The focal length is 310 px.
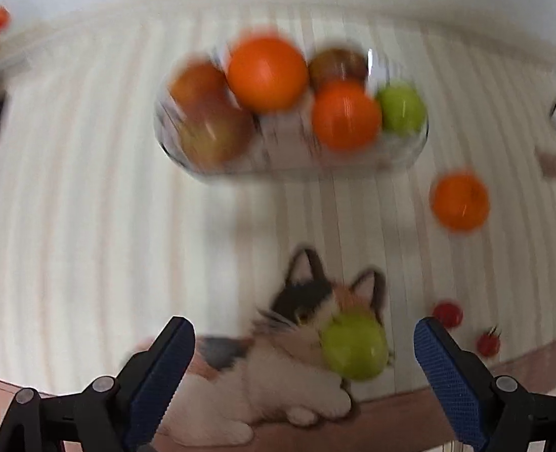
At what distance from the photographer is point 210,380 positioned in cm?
24.6

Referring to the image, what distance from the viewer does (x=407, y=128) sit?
0.259 metres

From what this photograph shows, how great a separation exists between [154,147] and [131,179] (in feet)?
0.134

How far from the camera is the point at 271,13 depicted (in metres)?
0.350

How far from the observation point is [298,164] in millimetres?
287

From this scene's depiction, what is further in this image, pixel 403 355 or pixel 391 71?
pixel 391 71

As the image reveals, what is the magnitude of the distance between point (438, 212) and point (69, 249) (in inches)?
14.66

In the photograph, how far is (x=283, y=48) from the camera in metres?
0.243

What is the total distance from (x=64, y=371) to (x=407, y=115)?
1.378 feet

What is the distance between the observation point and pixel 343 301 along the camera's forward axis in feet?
0.878

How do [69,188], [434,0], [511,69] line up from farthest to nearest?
1. [511,69]
2. [434,0]
3. [69,188]

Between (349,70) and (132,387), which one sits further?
(349,70)

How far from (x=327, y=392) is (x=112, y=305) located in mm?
213

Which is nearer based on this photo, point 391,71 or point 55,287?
point 55,287

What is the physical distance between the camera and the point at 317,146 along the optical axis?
294 mm

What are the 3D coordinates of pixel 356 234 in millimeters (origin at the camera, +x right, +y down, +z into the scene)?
(73, 8, 283)

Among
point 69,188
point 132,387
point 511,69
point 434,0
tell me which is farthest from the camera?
point 511,69

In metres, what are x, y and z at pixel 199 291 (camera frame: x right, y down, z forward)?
(-0.070, 0.057, 0.265)

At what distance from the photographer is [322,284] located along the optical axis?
0.888 ft

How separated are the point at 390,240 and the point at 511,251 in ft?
0.535

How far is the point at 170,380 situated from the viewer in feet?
0.295

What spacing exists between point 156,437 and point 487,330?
0.355 meters

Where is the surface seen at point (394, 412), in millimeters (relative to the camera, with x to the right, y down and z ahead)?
(108, 178, 242)
